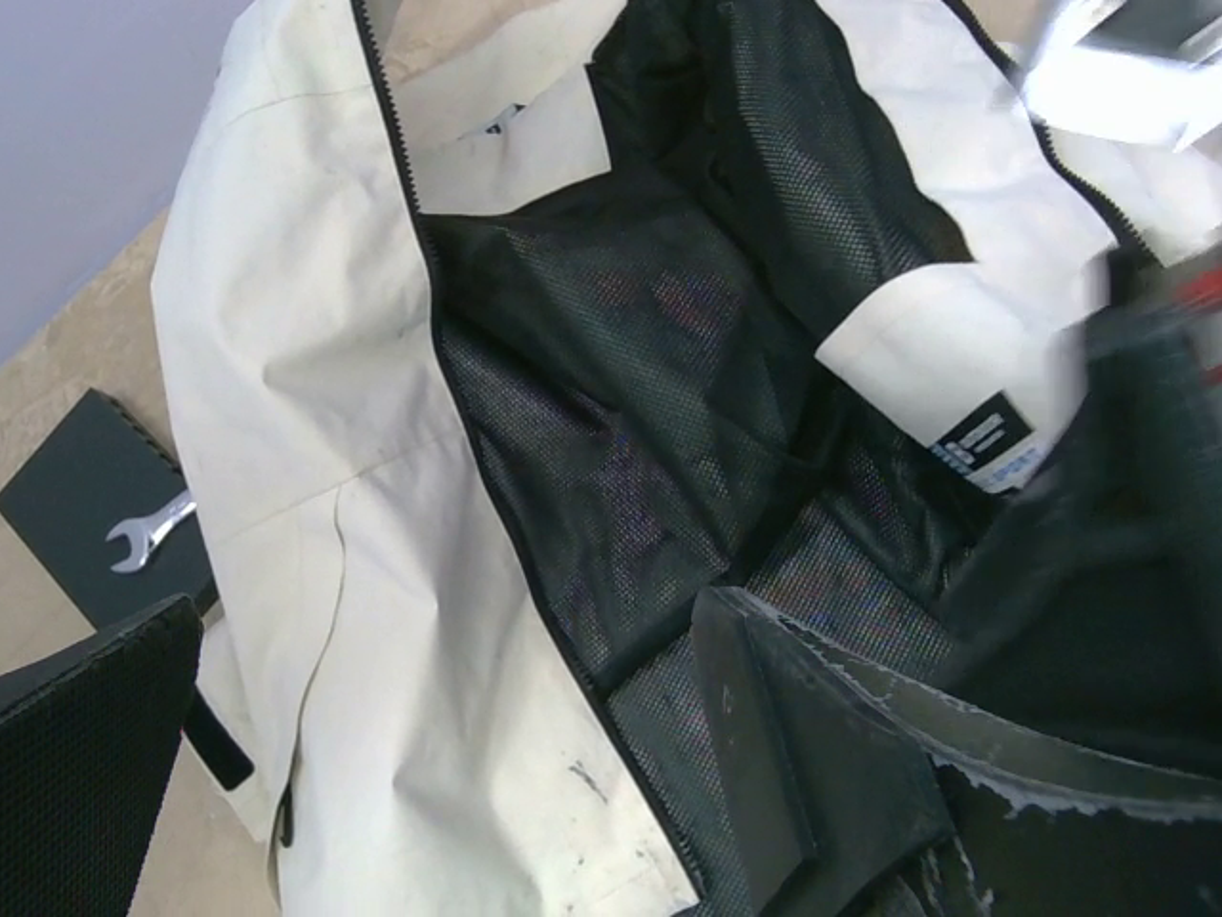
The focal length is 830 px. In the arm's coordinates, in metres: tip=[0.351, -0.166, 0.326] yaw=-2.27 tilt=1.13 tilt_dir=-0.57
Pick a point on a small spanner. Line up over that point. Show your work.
Small spanner: at (142, 530)
Spot straight below the gripper: (628, 661)
Offset right in the picture ≈ -0.285 m
Offset up in the picture ≈ 0.075 m
Picture right, in the arm's axes = (cos(yaw), sin(yaw)) = (cos(-2.27), sin(-2.27)) = (-0.644, -0.765)
Picture up, in the arm's axes = (-sin(yaw), cos(yaw)) = (0.765, -0.644)
Move = offset right × picture right + offset up × picture up = -0.285 × (-0.644, -0.765) + 0.075 × (0.765, -0.644) = (0.241, 0.170) m
Goal = tip + move = (0.351, -0.166) + (0.241, 0.170) = (0.592, 0.004) m
Distance to move = √(0.241² + 0.170²) = 0.295 m
Already lined up (within 0.02 m)? 0.295 ≥ 0.02, so no
